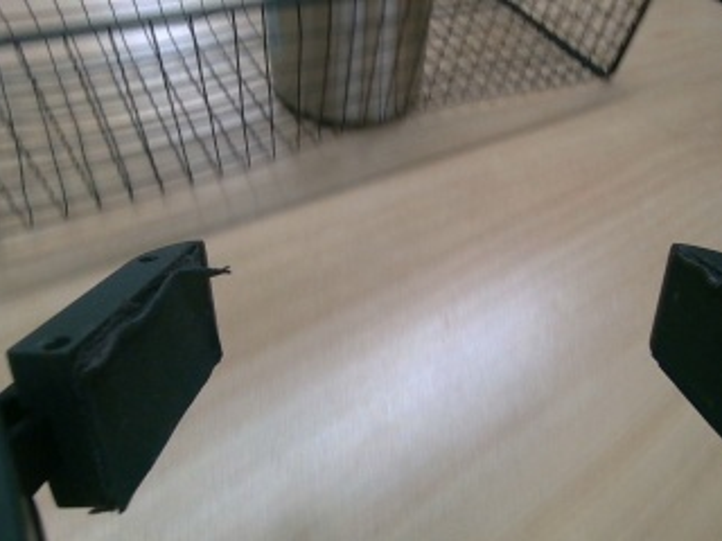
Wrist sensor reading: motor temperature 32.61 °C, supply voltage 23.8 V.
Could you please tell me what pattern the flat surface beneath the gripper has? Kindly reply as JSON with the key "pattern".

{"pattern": "wood grain"}

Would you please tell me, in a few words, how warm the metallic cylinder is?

Sorry, I can't tell from a photo.

Find the depth of the tumbler located at (341, 55). Report lengths in cm. A rough figure will do.

Around 25 cm

How far apart are the spot at pixel (502, 100) and the tumbler located at (341, 55) in real space, point to point (cm)? A rough figure will do.

Around 11 cm

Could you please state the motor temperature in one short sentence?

The motor temperature is 32.61 °C.

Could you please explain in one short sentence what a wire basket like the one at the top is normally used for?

It is normally used for holding and organising items.

How far is the spot at pixel (450, 278) from where the picture was taken (cm)? A rough figure will do.

Around 22 cm

